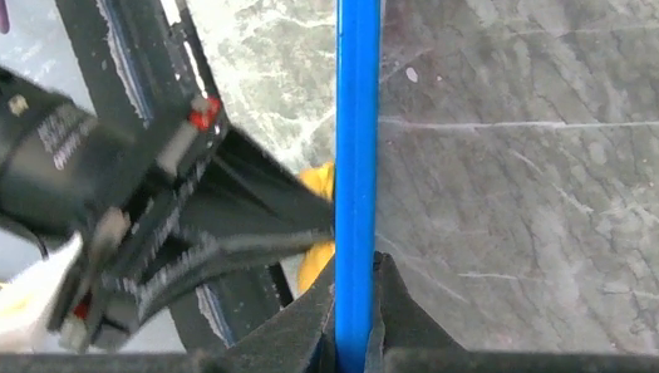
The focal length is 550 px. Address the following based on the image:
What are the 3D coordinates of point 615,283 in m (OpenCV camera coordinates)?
(0.129, 0.044, 0.232)

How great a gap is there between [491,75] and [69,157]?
0.18 metres

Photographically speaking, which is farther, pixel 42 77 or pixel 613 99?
pixel 42 77

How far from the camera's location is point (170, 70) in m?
0.38

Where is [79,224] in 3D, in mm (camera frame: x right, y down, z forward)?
(-84, 13, 194)

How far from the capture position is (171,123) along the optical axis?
0.738 feet

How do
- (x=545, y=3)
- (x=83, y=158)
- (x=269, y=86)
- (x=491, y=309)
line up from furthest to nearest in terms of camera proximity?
1. (x=269, y=86)
2. (x=491, y=309)
3. (x=545, y=3)
4. (x=83, y=158)

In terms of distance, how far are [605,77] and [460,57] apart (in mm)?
68

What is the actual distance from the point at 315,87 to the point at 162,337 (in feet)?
0.82

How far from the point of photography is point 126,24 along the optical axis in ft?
1.31

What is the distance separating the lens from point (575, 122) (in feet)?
0.76

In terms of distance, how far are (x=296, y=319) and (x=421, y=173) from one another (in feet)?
0.65

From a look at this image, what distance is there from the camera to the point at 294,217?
0.26 m

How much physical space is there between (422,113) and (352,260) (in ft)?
0.66

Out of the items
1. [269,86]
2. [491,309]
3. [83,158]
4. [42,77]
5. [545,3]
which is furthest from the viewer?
[42,77]

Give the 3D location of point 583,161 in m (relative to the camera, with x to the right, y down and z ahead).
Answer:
(0.113, -0.011, 0.232)

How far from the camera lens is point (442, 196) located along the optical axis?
277mm

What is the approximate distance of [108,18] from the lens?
41.0cm

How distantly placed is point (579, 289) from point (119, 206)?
0.20 metres

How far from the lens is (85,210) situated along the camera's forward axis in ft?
0.63

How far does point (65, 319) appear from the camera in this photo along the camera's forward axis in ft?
0.68

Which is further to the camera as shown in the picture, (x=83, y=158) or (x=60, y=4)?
(x=60, y=4)

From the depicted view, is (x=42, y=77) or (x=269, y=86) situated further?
(x=42, y=77)
